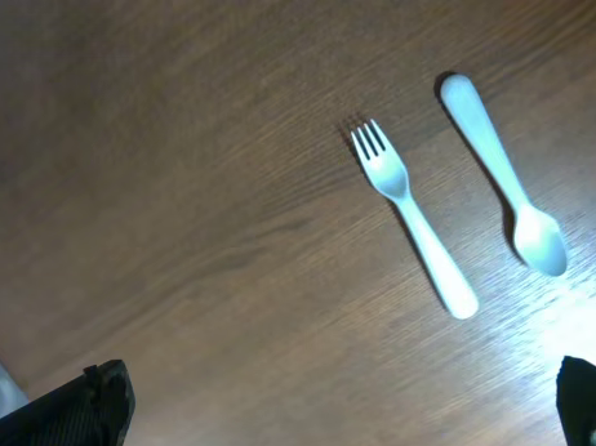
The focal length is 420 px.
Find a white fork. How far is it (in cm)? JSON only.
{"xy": [382, 163], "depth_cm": 29.2}
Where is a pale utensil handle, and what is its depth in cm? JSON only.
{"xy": [450, 284], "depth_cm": 30.6}
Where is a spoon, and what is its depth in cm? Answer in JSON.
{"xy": [539, 245], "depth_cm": 30.1}
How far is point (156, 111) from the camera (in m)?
0.290
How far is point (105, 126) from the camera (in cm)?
29.1
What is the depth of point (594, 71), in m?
0.288
